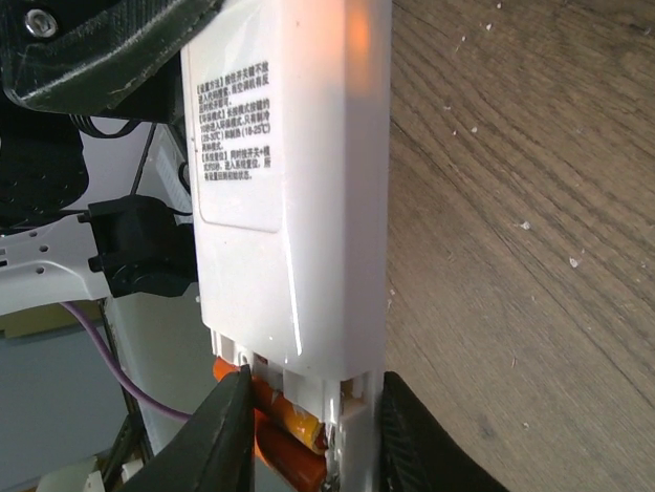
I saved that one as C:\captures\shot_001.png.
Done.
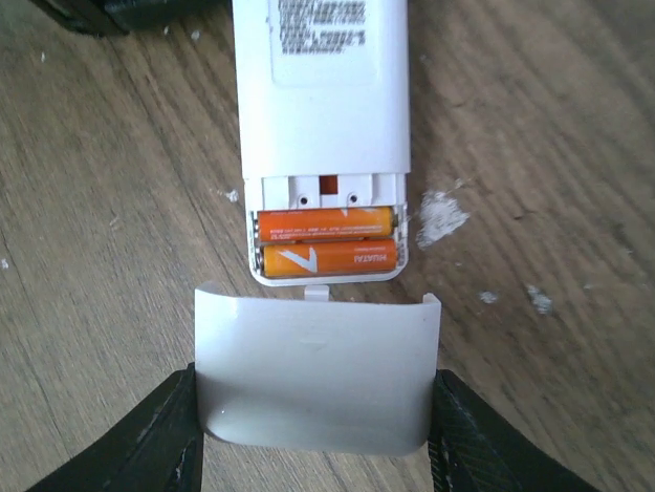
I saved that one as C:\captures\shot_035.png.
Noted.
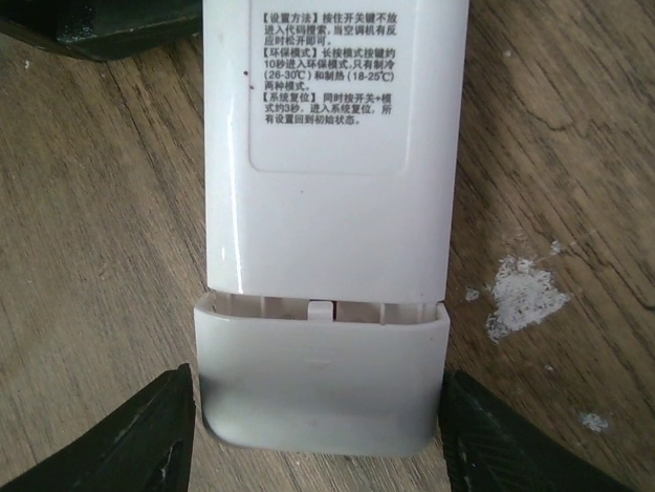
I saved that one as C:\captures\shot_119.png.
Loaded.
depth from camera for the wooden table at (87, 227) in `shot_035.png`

Seen from the camera, the wooden table at (87, 227) in `shot_035.png` lies at a depth of 6.7 in.

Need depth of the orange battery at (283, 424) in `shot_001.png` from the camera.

The camera sees the orange battery at (283, 424) in `shot_001.png` at a depth of 3.2 in.

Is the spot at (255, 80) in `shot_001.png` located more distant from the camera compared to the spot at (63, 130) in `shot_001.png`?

no

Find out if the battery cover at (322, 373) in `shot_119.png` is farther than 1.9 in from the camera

yes

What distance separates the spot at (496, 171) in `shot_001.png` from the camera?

From where the picture was taken, the spot at (496, 171) in `shot_001.png` is about 9.9 in away.

